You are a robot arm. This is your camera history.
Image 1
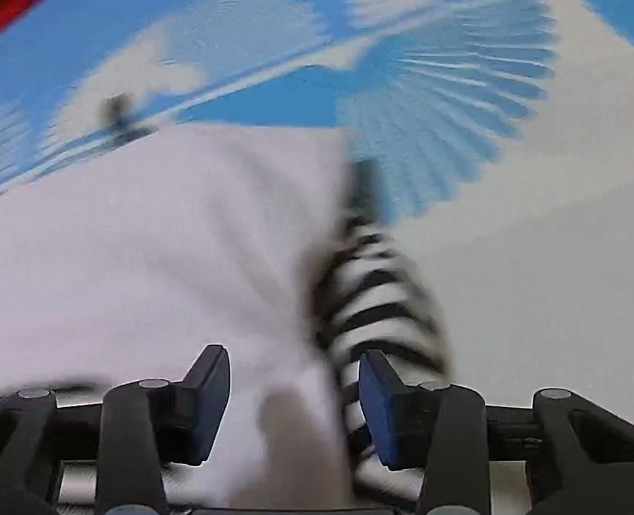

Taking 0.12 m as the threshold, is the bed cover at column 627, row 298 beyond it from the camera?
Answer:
yes
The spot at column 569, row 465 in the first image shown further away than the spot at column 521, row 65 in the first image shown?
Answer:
no
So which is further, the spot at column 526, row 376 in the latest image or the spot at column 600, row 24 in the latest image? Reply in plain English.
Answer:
Checking the spot at column 526, row 376 in the latest image against the spot at column 600, row 24 in the latest image, the farther from the camera turns out to be the spot at column 600, row 24 in the latest image.
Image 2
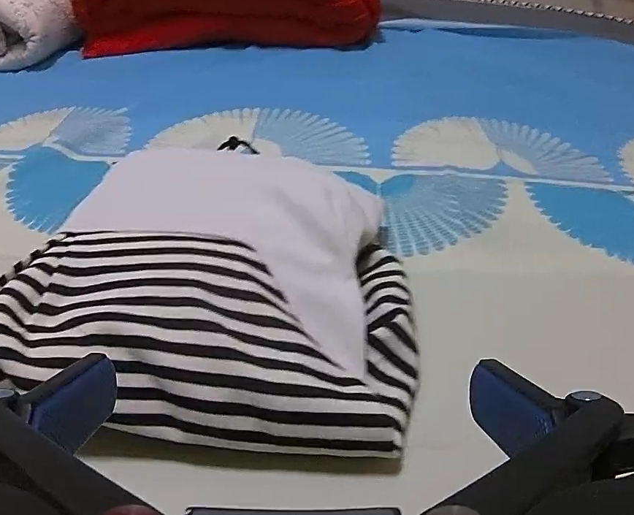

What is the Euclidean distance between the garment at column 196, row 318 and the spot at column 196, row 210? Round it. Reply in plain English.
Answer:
The distance separating the garment at column 196, row 318 and the spot at column 196, row 210 is roughly 0.11 m.
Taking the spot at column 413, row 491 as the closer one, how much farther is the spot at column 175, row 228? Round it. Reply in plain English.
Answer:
The spot at column 175, row 228 is farther from the camera than the spot at column 413, row 491 by 0.08 m.
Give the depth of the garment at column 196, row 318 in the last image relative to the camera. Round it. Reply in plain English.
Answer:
The estimated depth of the garment at column 196, row 318 in the last image from the camera is 0.32 m.
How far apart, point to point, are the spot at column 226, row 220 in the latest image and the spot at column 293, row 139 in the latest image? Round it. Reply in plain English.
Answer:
The distance from the spot at column 226, row 220 in the latest image to the spot at column 293, row 139 in the latest image is 0.29 m.
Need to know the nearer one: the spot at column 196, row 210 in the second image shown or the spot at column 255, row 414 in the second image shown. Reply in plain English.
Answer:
The nearer to the camera, of the spot at column 196, row 210 in the second image shown and the spot at column 255, row 414 in the second image shown, is the spot at column 255, row 414 in the second image shown.
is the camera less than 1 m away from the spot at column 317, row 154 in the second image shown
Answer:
yes
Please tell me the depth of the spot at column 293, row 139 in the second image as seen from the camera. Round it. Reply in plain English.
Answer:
The spot at column 293, row 139 in the second image lies at roughly 0.66 m from the camera.
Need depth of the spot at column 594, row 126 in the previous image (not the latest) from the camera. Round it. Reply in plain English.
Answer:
From the lens, the spot at column 594, row 126 in the previous image (not the latest) is about 0.26 m away.
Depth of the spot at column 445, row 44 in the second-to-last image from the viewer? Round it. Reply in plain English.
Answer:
The camera's distance to the spot at column 445, row 44 in the second-to-last image comes out to 0.34 m.
